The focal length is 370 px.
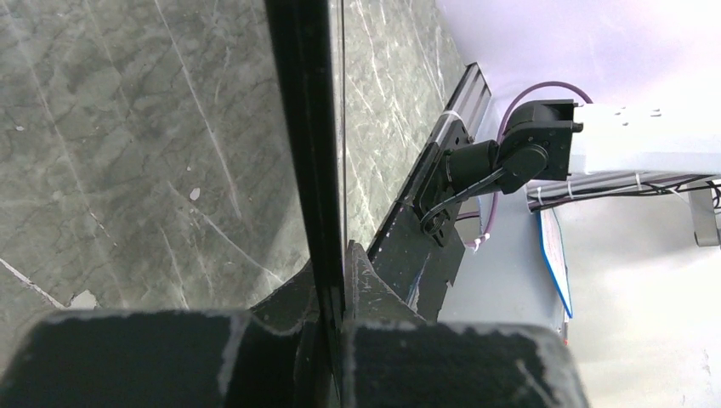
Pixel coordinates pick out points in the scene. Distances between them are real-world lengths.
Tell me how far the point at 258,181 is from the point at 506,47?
21.25 inches

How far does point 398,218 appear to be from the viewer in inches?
14.62

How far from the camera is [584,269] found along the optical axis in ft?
3.358

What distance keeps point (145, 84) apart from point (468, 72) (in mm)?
541

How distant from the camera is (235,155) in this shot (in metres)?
0.243

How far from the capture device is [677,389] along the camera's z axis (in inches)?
45.56

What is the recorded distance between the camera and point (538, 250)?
0.733 meters

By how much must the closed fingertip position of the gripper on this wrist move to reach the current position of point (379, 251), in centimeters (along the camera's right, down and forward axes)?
(2.5, 2.4, 19.0)

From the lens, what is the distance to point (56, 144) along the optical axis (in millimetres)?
170

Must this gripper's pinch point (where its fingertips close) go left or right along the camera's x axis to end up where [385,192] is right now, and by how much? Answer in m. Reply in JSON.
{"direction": "right", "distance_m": 0.032}

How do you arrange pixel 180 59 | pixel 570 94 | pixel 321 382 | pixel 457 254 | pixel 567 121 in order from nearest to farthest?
1. pixel 321 382
2. pixel 180 59
3. pixel 567 121
4. pixel 457 254
5. pixel 570 94

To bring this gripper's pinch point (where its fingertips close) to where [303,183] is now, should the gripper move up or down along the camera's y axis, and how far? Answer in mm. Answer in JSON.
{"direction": "up", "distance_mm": 21}

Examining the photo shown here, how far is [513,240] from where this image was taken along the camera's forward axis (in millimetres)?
631

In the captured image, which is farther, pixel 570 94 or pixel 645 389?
pixel 645 389

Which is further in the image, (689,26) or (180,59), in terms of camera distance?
(689,26)

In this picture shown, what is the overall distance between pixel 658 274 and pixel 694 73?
0.633 metres

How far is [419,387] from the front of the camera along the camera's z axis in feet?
0.099

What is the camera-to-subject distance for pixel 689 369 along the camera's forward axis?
109.2 cm

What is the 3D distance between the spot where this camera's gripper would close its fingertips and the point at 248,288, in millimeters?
111

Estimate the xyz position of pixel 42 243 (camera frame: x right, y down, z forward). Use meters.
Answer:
(-0.140, 0.016, 0.160)

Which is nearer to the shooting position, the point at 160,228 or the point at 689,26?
the point at 160,228

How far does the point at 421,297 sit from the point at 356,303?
11.97 inches

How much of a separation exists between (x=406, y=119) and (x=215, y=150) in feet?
0.828

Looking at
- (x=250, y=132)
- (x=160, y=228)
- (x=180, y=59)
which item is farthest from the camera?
(x=250, y=132)

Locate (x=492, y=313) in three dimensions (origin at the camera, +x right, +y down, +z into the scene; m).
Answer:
(0.185, 0.149, 0.509)

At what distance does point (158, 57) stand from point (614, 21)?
60.6cm

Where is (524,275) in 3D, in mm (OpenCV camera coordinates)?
(288, 122, 639)
